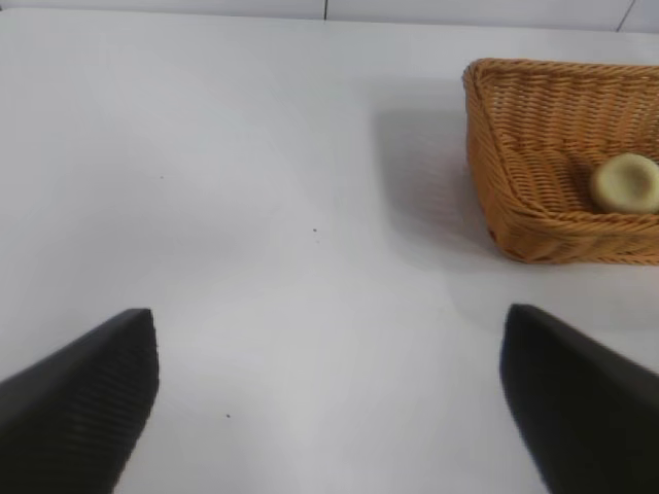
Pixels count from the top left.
Question: Distance from camera to the surface at <194, 266>: does it exceed 100 centimetres?
Answer: Nope.

Question: In terms of distance from the camera, does the surface at <149, 436> exceed the surface at <532, 175>?
Answer: Nope.

Question: What is the depth value of the surface at <81, 190> (centimetres)? Leave out the unit.
Answer: 46.1

Question: depth from camera for the surface at <138, 246>
Give it in centimetres. Leave out the unit.
Answer: 43.0

Question: Quick one: depth of the surface at <603, 373> (centimetres)? Leave out the unit.
Answer: 8.7

Question: 20 centimetres — is the surface at <79, 184> closer than that to the camera?
Answer: Nope.

Question: dist the surface at <138, 246> to the surface at <149, 436> (centimetres)? Leave out the unit.
Answer: 15.5

